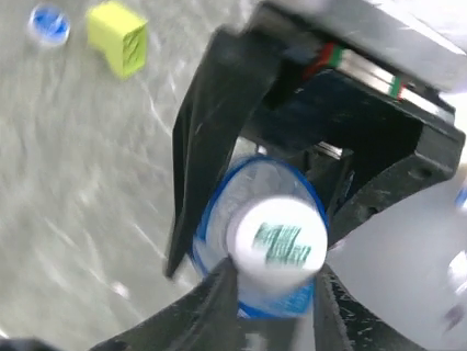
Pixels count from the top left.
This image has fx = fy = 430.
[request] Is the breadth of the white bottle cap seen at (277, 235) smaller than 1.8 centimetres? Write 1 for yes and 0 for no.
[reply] 0
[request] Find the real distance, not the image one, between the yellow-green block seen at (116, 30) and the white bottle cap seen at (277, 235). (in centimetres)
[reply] about 31.6 centimetres
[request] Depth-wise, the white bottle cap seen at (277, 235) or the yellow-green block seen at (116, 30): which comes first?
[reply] the white bottle cap
